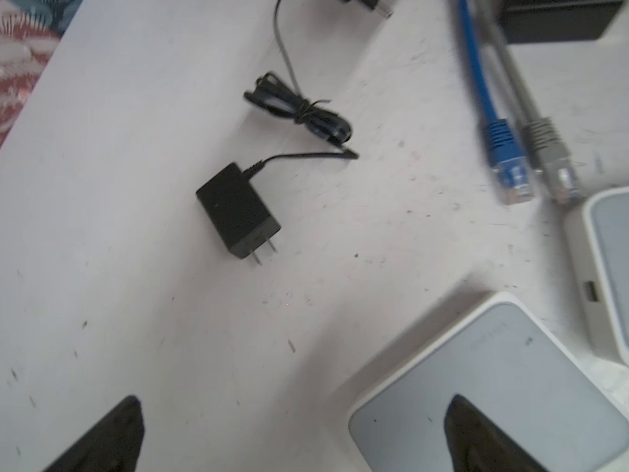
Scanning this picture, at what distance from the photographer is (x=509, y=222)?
175 mm

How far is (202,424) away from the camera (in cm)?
20.9

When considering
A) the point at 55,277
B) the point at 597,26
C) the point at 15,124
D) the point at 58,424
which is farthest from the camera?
the point at 15,124

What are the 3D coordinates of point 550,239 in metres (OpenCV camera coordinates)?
(0.119, 0.001, 0.169)

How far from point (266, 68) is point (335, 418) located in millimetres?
235

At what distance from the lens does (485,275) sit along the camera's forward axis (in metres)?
0.17

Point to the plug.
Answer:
(379, 7)

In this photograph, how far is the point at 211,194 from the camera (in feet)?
0.66

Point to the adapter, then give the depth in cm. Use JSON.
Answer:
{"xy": [237, 210], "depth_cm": 19.6}

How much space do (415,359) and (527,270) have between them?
2.85 inches

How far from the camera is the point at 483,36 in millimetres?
195

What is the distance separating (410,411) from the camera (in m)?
0.15

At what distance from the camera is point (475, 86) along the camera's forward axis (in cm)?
19.2

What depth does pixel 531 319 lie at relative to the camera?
0.484 feet

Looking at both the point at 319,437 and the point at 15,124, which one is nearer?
the point at 319,437

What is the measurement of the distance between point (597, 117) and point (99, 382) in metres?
0.37

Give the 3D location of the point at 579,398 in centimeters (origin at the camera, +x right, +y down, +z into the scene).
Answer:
(10.8, 6.2, 13.8)

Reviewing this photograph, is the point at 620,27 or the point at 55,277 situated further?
the point at 55,277

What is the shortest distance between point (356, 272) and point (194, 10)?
268mm
